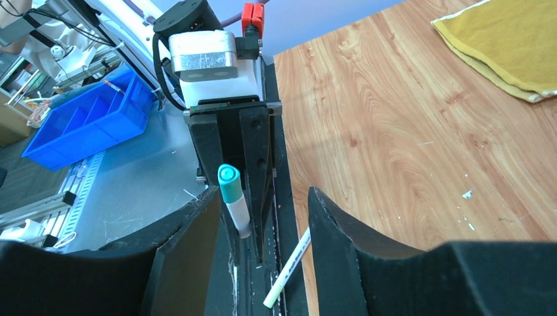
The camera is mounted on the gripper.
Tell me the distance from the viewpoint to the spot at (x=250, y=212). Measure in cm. The spot at (x=250, y=212) has a depth from the camera of 22.8 centimetres.
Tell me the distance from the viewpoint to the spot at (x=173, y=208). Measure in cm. The spot at (x=173, y=208) has a depth from the camera of 53.0 centimetres.
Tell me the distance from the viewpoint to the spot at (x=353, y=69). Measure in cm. The spot at (x=353, y=69) has a depth from the camera of 56.3 centimetres.
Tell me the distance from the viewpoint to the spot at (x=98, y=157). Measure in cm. The spot at (x=98, y=157) has a depth from the camera of 74.8 centimetres.
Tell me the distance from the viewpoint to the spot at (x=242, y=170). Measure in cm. The spot at (x=242, y=170) has a depth from the camera of 25.7 centimetres.
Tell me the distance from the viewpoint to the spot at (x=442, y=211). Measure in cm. The spot at (x=442, y=211) has a depth from the camera of 35.0 centimetres.
